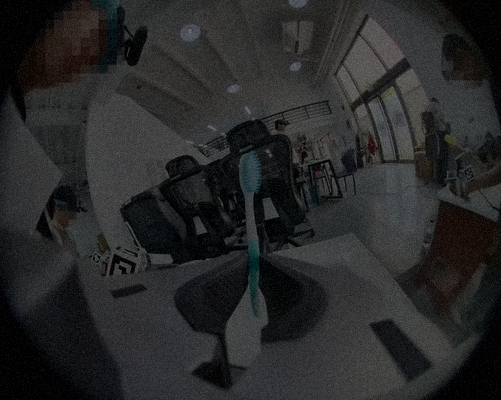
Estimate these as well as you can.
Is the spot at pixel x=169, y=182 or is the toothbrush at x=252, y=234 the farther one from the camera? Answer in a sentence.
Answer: Looking at the spot at pixel x=169, y=182 and the toothbrush at x=252, y=234, the one further back is the spot at pixel x=169, y=182.
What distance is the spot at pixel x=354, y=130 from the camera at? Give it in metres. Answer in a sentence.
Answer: The spot at pixel x=354, y=130 is at a depth of 3.56 metres.
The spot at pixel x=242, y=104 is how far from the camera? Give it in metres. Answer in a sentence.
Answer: The spot at pixel x=242, y=104 is at a depth of 4.88 metres.
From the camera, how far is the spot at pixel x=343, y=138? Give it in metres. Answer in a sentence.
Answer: From the lens, the spot at pixel x=343, y=138 is about 4.44 metres away.
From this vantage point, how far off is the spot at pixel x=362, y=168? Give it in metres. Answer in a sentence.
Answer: From the lens, the spot at pixel x=362, y=168 is about 3.45 metres away.
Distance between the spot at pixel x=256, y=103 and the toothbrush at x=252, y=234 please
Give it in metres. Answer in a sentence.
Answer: Measured in 3D, the distance from the spot at pixel x=256, y=103 to the toothbrush at x=252, y=234 is 6.62 metres.
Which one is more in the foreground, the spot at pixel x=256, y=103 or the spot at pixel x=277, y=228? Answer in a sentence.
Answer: In the comparison between the spot at pixel x=256, y=103 and the spot at pixel x=277, y=228, the closer to the camera is the spot at pixel x=277, y=228.
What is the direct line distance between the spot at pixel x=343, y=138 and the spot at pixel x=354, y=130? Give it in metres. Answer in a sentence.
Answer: The actual distance between the spot at pixel x=343, y=138 and the spot at pixel x=354, y=130 is close to 0.89 metres.
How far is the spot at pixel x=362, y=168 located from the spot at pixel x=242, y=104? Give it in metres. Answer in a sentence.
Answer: The distance separating the spot at pixel x=362, y=168 and the spot at pixel x=242, y=104 is roughly 6.01 metres.
